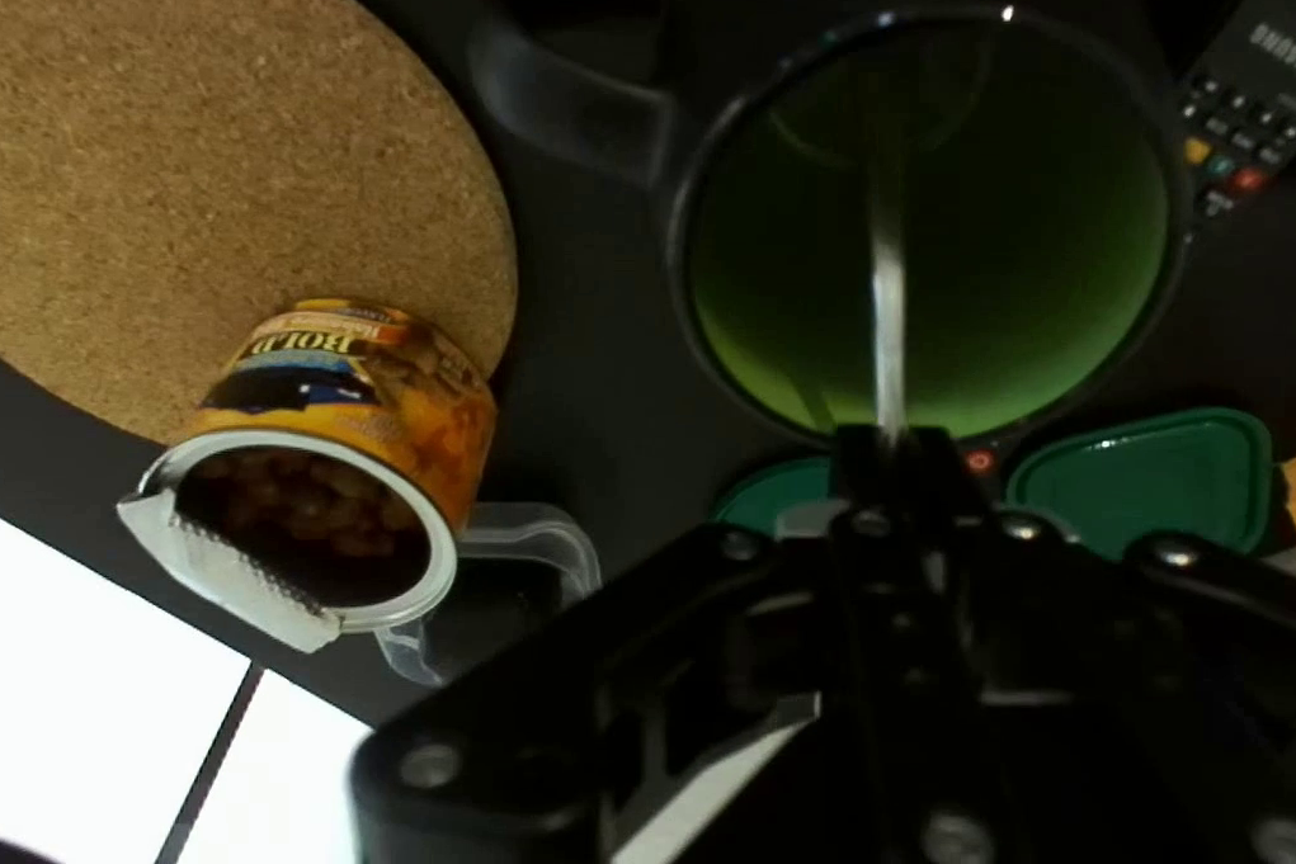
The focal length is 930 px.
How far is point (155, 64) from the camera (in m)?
0.24
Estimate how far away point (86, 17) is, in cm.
23.3
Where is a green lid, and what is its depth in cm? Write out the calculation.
Location: (1169, 472)
Edges: (1006, 492), (1271, 477)
Span in the image = √((1271 - 1006)² + (492 - 477)²) = 265 px
True span ≈ 9.4 cm
Distance from the camera = focal length · true span / span in the image = 930 · 9.4 / 265 = 33.0 cm
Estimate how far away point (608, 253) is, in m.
0.29
